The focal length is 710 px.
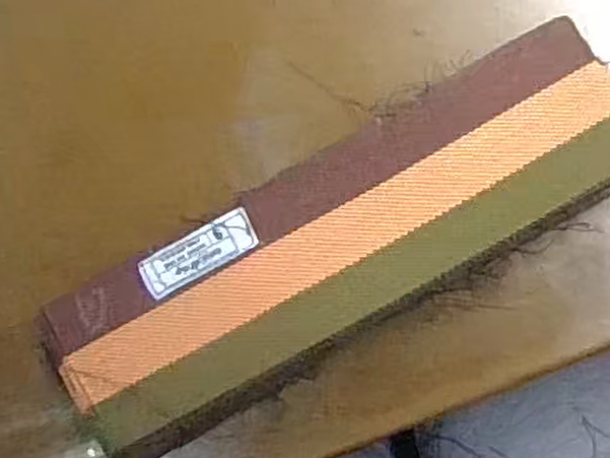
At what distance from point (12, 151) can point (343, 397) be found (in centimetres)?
22.5

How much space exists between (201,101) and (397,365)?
18.0cm

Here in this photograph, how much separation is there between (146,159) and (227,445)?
6.37 inches

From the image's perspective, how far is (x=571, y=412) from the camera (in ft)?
1.471

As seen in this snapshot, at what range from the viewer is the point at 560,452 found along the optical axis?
44.0 centimetres

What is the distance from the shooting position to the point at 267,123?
1.324 ft

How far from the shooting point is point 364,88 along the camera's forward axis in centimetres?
39.1

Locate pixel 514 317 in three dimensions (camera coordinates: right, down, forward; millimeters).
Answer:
(108, 45, 356)

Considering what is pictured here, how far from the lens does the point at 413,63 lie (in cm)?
38.6

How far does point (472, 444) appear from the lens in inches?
18.99

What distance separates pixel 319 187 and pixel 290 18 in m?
0.114

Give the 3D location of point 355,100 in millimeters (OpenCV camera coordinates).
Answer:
(28, -67, 391)

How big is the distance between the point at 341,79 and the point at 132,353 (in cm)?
17.7

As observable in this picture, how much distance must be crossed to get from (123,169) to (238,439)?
0.161 m

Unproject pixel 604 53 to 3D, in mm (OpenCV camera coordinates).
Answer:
(156, -91, 368)

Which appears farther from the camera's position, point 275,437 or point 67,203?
point 67,203

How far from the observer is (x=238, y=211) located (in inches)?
13.75

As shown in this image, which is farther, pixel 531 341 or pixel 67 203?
pixel 67 203

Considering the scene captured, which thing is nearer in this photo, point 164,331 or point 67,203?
point 164,331

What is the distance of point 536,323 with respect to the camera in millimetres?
355

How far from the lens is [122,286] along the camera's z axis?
363 mm
